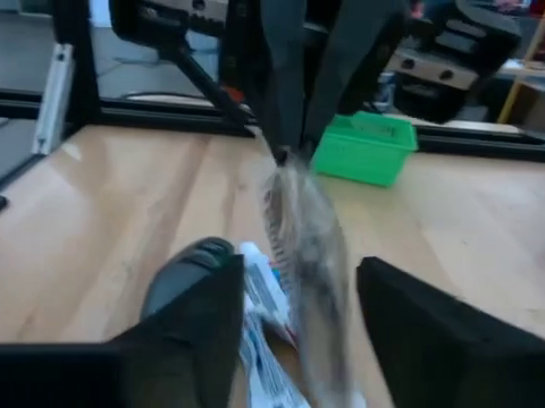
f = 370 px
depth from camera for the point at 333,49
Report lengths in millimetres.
139 mm from the camera.
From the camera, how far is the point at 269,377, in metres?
Depth: 0.188 m.
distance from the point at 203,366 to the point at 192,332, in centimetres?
Around 0.6 cm, point to point.
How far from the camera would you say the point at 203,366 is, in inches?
Estimated at 2.4 in.
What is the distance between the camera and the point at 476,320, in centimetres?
Depth: 6.7 cm.
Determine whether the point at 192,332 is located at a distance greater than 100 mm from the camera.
No.
